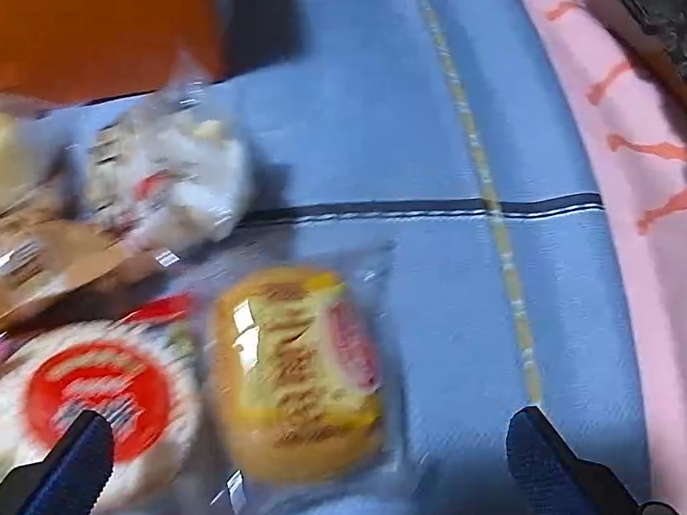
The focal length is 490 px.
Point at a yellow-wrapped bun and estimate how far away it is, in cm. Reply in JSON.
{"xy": [296, 376], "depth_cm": 14.1}
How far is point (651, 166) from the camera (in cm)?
21.6
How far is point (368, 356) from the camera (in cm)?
15.0
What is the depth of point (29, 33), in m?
0.179
